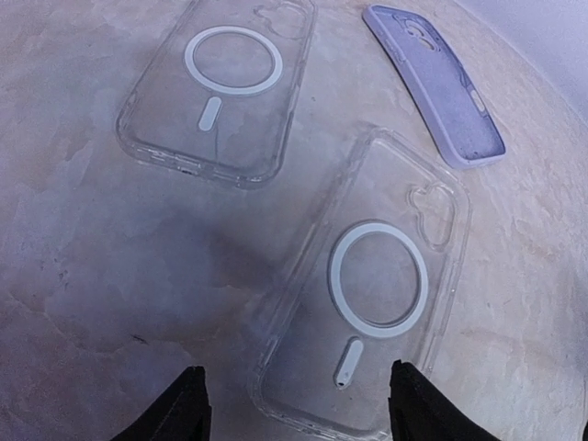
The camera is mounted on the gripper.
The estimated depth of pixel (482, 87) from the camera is 0.25 metres.
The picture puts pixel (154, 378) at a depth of 0.10 metres.
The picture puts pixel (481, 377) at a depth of 0.15 metres.
